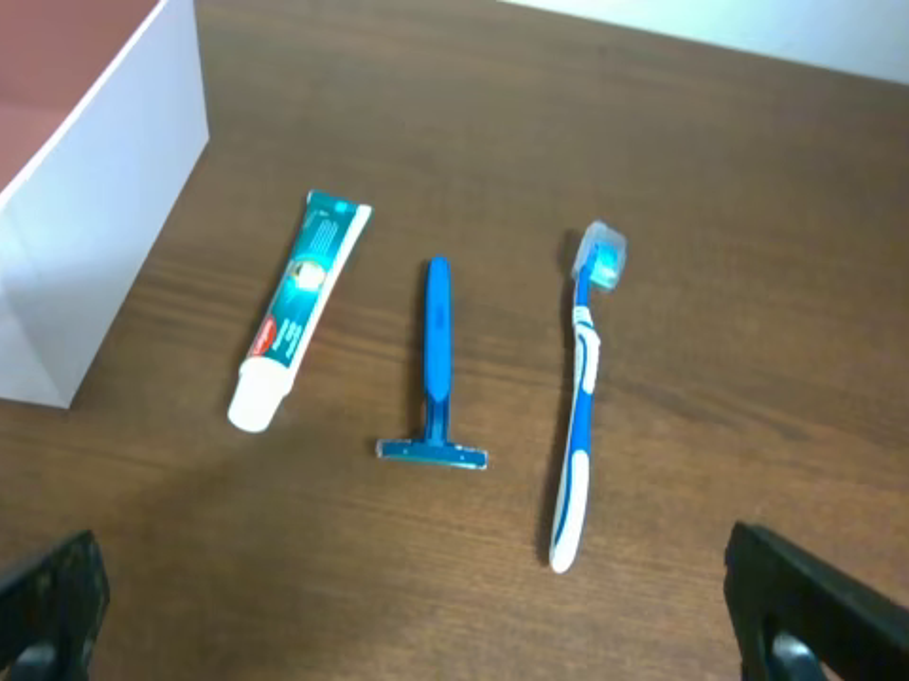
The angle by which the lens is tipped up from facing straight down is 40°.
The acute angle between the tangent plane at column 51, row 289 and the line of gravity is 2°.
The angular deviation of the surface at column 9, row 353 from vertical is 1°.
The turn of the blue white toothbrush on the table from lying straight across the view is 74°.
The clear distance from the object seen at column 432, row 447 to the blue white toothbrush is 2.8 cm.
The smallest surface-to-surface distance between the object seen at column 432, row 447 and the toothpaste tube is 3.9 cm.
